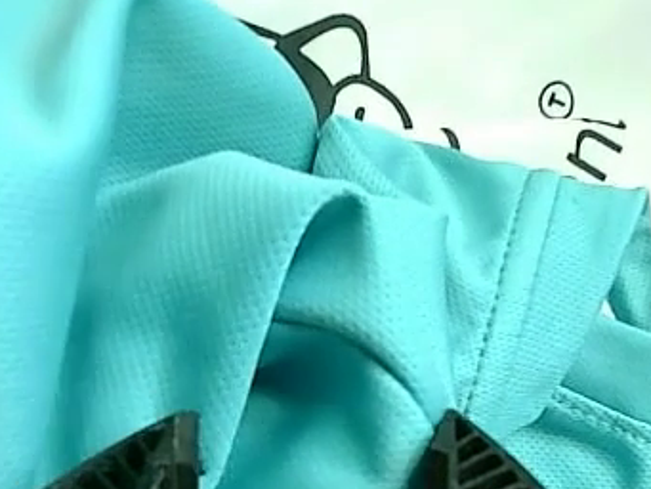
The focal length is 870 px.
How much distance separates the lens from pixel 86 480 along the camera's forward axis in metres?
0.108

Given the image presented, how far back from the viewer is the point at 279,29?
0.905 feet

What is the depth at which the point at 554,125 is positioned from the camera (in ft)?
0.899

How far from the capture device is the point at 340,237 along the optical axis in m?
0.139

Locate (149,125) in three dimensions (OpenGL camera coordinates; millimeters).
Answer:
(-37, 25, -182)

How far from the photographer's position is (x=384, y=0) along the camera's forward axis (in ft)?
0.929

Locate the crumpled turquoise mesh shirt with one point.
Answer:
[50,226]

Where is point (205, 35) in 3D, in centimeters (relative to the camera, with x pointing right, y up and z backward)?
(-2.5, 4.2, -17.8)

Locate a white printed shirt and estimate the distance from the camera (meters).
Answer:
[585,56], 0.282 meters

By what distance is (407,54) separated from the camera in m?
0.280

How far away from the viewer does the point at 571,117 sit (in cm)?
27.4

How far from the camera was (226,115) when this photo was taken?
184 mm
